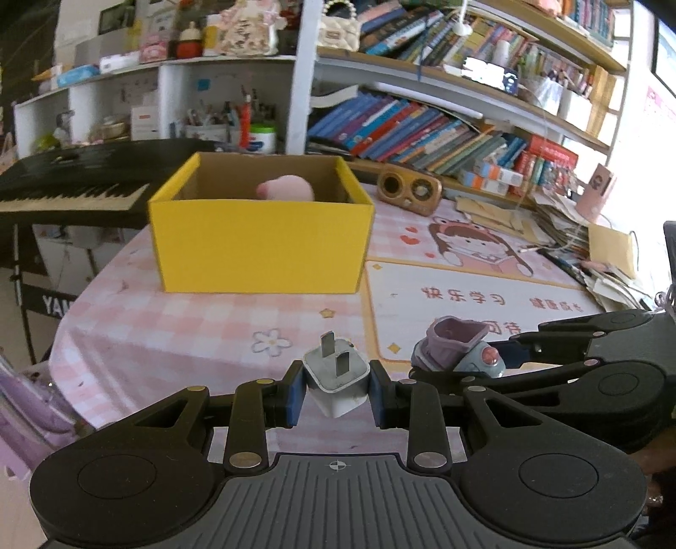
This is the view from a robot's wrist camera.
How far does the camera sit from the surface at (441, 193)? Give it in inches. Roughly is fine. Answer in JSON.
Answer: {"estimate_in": 23}
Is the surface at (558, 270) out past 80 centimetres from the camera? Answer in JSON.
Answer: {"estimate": false}
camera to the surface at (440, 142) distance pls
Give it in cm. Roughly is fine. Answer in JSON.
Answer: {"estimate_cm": 76}
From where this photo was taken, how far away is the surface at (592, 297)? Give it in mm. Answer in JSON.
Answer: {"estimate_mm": 486}
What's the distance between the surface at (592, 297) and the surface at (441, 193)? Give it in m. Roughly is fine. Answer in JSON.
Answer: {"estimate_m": 0.39}
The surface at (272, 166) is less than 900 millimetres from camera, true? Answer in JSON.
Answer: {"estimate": true}
